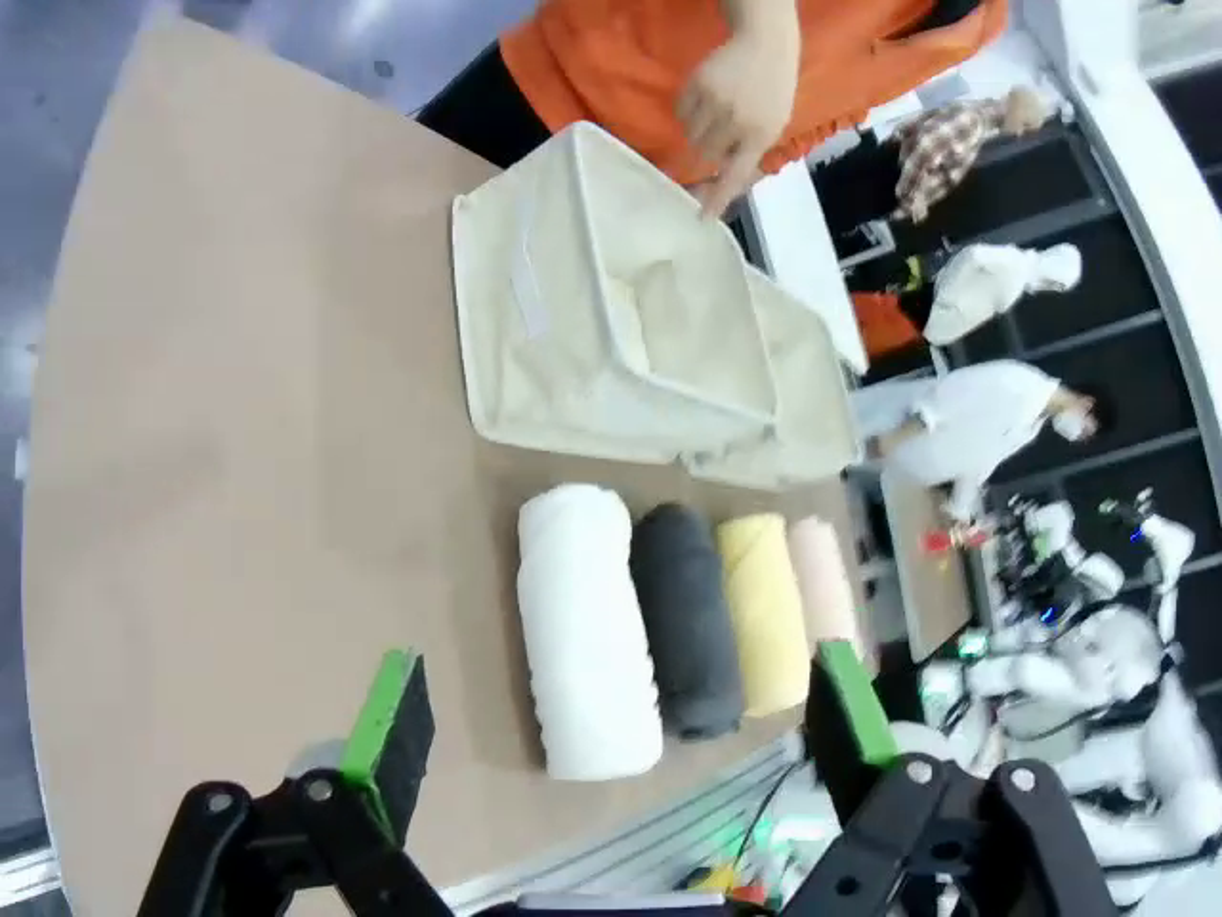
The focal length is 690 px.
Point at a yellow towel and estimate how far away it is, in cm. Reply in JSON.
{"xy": [760, 581], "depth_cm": 70.8}
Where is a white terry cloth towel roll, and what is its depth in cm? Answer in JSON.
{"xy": [583, 629], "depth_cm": 45.1}
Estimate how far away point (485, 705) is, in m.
0.443
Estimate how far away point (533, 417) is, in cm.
49.4
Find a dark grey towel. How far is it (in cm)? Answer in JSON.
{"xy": [676, 562], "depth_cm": 57.8}
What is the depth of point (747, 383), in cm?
67.3
